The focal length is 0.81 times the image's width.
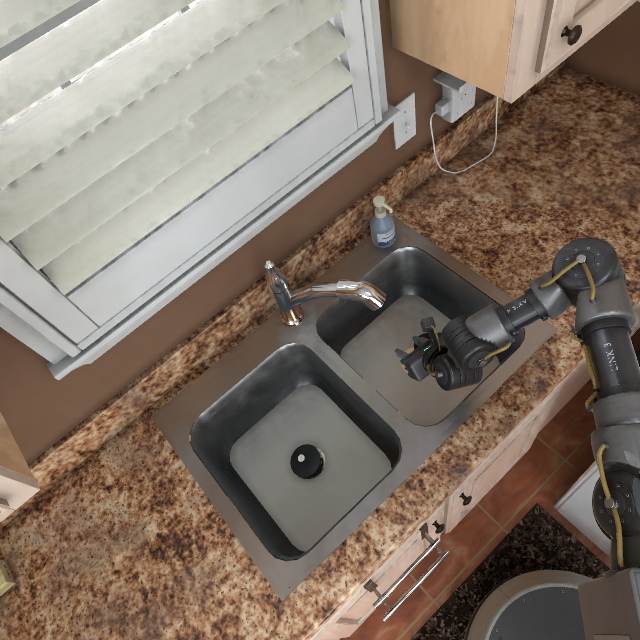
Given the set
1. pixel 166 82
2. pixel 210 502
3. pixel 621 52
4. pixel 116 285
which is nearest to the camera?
pixel 166 82

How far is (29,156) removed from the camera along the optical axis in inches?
27.91

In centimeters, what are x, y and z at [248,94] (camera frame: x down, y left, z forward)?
(-38.7, 12.3, 90.0)

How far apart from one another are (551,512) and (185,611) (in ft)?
4.36

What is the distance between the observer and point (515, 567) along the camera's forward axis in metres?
1.75

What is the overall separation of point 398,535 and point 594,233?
2.808 feet

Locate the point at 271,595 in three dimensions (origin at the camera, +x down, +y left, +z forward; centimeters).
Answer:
(52.9, 9.3, 100.8)

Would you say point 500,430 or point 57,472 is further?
point 57,472

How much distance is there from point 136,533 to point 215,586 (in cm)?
21.4

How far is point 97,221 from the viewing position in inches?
32.67

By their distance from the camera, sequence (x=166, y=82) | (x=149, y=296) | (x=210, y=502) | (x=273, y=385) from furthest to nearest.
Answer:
(x=273, y=385) → (x=210, y=502) → (x=149, y=296) → (x=166, y=82)

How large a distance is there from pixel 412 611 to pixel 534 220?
1.31 metres

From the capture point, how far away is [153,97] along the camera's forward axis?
81.2 cm

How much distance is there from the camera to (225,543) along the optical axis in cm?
107.2

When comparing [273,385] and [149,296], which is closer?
[149,296]

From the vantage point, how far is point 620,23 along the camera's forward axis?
1.39m

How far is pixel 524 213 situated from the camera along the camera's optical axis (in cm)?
134.9

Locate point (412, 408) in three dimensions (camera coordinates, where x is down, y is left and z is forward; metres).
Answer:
(0.223, -0.233, 1.323)

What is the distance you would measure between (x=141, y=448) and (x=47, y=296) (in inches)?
19.10

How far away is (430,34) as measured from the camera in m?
0.99

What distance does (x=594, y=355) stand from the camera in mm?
816

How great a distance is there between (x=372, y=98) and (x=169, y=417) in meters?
0.85

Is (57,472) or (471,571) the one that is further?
(471,571)
